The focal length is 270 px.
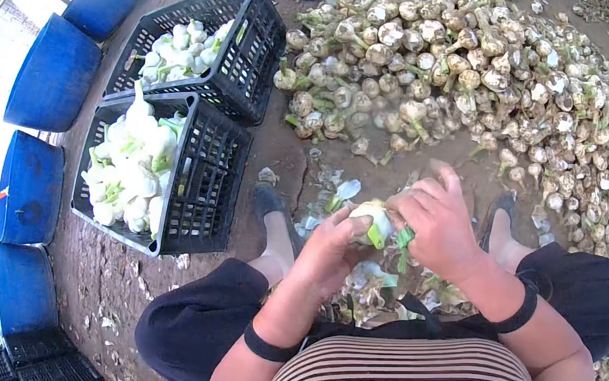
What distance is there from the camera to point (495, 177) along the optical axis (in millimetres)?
606

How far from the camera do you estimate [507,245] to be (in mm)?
478

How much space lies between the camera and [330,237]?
0.957 feet

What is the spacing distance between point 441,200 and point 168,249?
17.25 inches

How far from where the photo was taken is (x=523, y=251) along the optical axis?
44.6 cm

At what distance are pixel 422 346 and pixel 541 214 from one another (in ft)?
2.16

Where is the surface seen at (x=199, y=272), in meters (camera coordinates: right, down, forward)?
(-0.274, 0.202, 0.640)

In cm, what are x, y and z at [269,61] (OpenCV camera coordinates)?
(-9.6, -32.8, 64.0)

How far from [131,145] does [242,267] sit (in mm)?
323

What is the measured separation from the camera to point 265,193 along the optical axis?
0.63m

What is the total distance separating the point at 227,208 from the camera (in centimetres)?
61.8

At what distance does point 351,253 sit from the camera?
32.8 centimetres

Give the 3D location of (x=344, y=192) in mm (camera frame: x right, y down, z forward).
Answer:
(98, 5, 676)

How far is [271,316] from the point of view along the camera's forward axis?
28.1 cm

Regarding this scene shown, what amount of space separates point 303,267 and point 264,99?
1.584ft

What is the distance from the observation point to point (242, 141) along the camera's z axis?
0.63m

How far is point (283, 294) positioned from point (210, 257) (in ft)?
1.34
